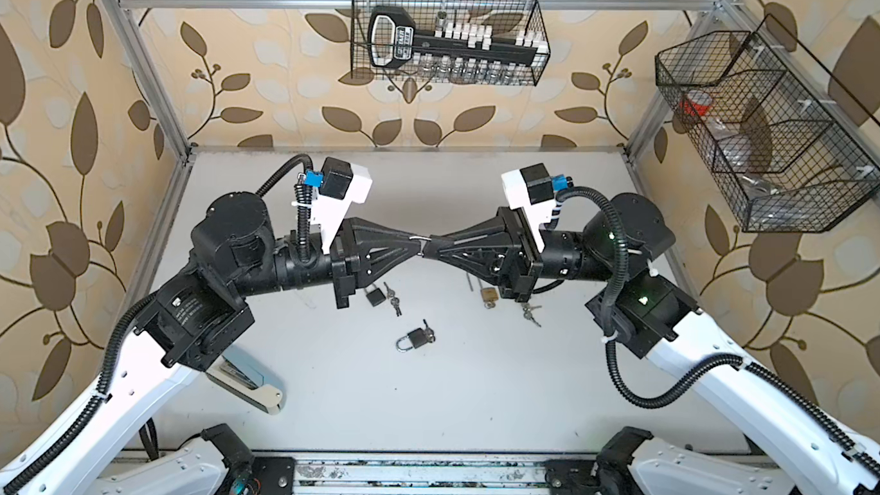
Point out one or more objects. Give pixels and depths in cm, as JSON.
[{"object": "black padlock", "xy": [420, 336], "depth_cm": 90.6}, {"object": "red cap item in basket", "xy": [697, 101], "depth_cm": 88.4}]
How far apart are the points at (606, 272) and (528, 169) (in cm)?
15.7
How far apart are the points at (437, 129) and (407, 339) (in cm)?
55.6
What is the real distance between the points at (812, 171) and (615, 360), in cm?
50.3
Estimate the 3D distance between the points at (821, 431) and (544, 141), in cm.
91.2
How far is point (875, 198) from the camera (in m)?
0.62
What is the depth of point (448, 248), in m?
0.53
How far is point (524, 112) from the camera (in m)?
1.18
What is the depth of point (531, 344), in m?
0.93
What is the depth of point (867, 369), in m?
0.66
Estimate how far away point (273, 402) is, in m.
0.81
